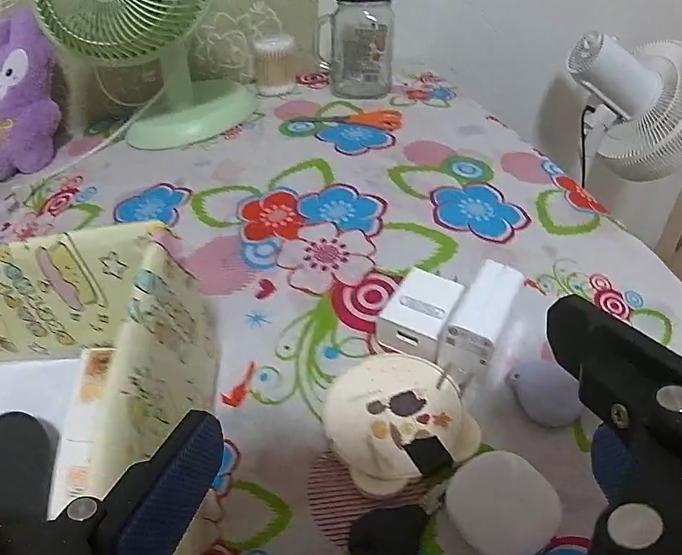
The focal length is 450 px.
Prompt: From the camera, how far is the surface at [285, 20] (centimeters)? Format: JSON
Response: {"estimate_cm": 56.9}

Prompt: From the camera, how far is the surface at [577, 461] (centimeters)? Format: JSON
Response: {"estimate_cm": 19.5}

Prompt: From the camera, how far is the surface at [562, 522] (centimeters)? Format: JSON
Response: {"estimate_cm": 17.3}

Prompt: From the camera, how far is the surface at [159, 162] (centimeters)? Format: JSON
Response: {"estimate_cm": 45.0}

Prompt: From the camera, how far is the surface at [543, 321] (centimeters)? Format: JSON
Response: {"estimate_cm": 26.6}

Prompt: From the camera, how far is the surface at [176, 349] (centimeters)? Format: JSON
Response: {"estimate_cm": 18.9}

